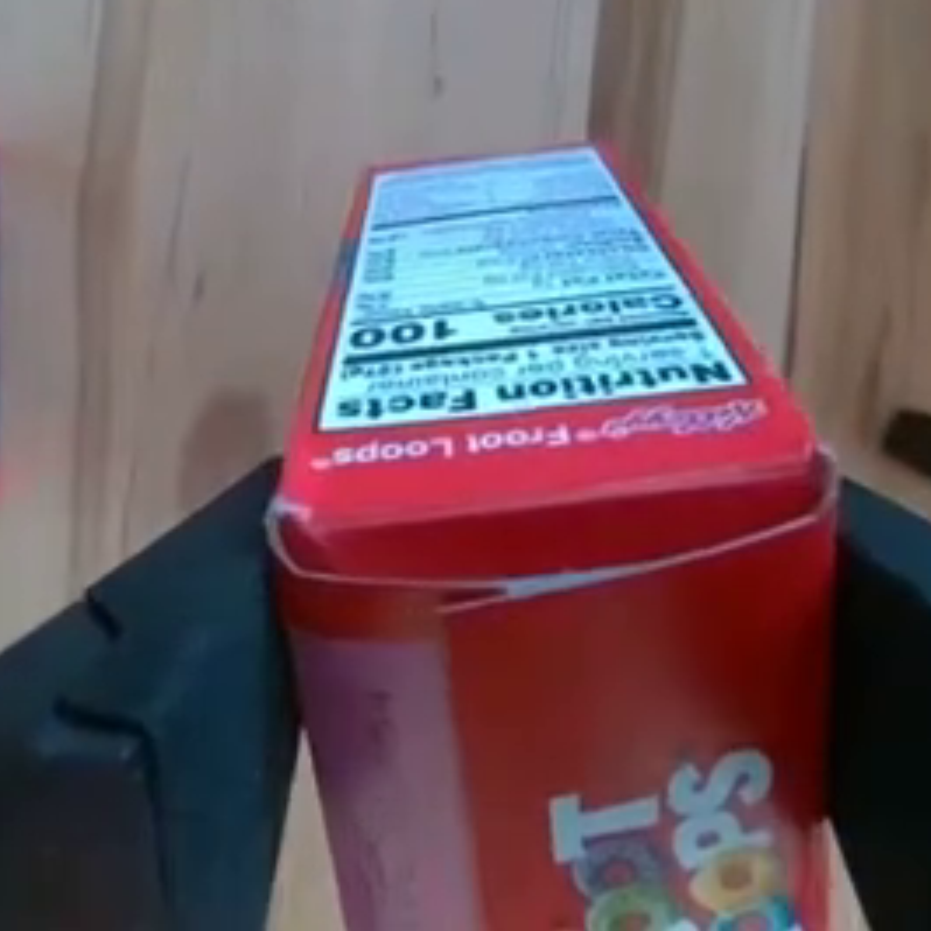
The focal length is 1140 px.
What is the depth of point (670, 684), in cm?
8.3
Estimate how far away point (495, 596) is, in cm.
8.1
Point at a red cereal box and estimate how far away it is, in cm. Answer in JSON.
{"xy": [561, 558], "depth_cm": 8.1}
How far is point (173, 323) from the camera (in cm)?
22.4
